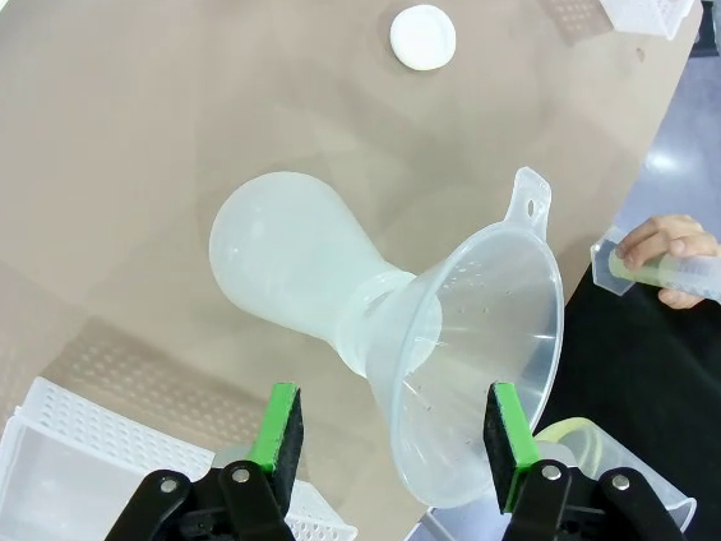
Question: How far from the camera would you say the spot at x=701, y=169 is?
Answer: roughly 239.6 cm

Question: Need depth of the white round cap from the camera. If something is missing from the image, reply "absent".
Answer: roughly 32.5 cm

